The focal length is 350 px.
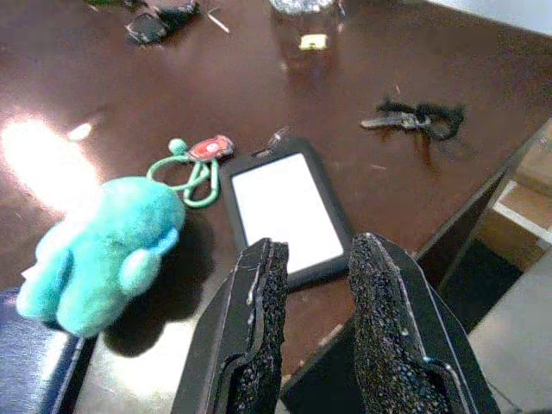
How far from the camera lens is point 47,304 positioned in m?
0.160

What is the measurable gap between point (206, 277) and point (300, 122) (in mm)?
132

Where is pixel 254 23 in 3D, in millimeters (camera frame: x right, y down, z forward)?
(-24, -184, 356)

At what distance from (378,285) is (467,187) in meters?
0.156

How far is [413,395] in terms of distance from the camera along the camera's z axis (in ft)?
0.203

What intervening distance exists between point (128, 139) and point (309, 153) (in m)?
0.145

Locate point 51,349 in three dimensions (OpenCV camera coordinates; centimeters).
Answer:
(-11.2, 7.1, 17.4)

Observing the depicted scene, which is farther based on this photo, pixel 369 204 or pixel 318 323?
pixel 369 204

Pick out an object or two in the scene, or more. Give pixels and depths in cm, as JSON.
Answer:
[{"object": "black phone", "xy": [290, 212], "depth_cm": 20.5}, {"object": "teal plush toy", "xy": [99, 251], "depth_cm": 16.5}]

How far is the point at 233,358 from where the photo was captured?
0.064m

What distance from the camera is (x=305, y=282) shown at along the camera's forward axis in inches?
7.18

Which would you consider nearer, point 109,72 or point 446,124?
point 446,124

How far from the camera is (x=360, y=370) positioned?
0.290 feet

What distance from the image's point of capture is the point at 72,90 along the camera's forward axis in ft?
1.077

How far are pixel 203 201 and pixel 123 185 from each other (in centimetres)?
5.1

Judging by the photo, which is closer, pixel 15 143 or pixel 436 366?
pixel 436 366

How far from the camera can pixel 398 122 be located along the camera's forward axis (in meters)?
0.244

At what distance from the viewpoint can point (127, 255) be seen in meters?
0.169
